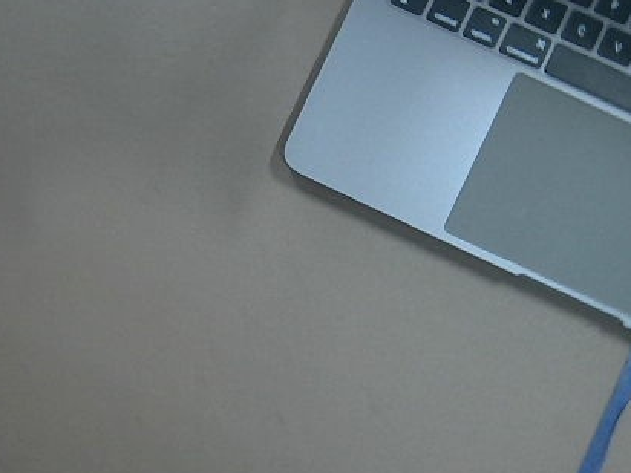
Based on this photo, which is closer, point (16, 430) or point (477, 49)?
point (16, 430)

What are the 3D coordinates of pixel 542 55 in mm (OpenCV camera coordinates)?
(110, -88, 357)

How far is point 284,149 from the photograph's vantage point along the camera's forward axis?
350 mm

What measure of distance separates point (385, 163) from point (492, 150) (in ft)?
0.17

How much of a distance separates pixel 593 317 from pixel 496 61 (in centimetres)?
13.3

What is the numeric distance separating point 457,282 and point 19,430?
22.3 centimetres

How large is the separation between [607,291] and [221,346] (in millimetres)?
187

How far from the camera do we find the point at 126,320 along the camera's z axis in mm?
338

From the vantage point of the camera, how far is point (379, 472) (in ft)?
1.13

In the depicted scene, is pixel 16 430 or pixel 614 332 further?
pixel 614 332

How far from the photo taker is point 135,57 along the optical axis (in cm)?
34.6

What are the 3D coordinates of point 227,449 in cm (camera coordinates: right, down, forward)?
(-4.2, 10.2, 33.9)

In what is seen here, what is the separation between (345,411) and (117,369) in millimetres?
112

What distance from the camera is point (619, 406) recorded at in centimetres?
35.6

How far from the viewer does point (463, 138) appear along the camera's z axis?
35.3cm

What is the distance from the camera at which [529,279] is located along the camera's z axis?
35.6cm

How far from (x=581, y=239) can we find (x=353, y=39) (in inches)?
5.78

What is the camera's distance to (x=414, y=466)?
0.35 m

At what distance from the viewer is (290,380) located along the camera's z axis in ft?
1.13

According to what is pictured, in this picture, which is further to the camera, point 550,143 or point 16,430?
point 550,143

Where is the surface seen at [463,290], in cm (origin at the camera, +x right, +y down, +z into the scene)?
(7.1, 2.6, 35.3)
